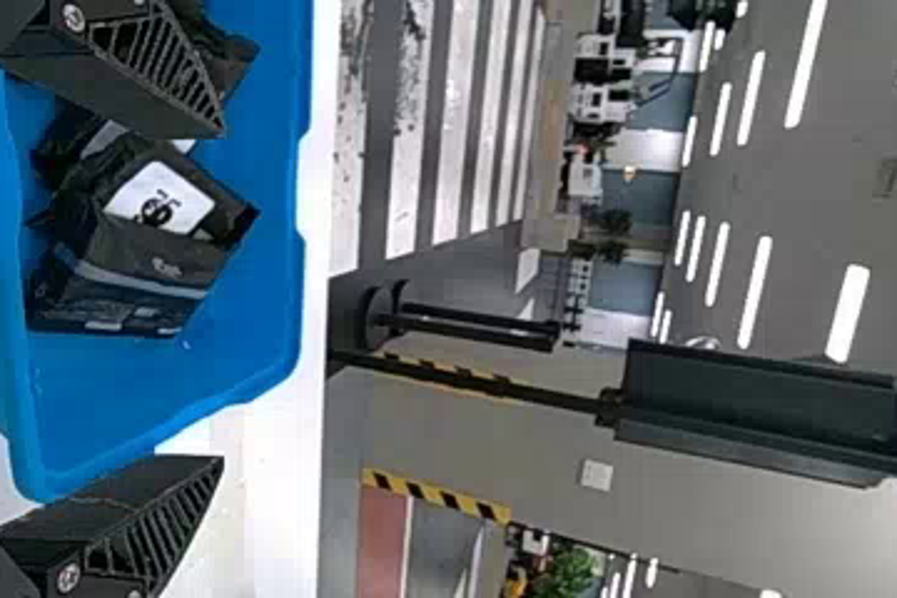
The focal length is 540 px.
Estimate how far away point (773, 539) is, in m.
2.23
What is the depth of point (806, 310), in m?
4.44
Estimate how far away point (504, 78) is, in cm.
459.5
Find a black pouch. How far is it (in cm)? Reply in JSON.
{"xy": [150, 223], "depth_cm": 34.5}
